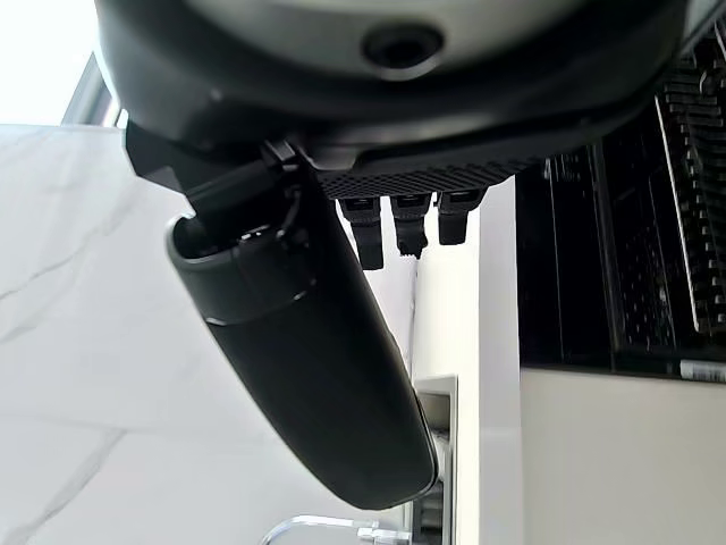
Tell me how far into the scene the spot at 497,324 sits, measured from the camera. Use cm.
34.5 cm, roughly.
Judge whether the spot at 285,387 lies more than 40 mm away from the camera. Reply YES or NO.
YES
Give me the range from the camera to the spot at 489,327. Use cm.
Close to 34.4 cm.
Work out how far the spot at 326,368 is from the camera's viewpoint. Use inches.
That's 2.7 in.
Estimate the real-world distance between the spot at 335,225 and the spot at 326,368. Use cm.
Straight line: 2.8 cm.
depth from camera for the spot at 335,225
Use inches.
The camera is 2.6 in from the spot at 335,225.
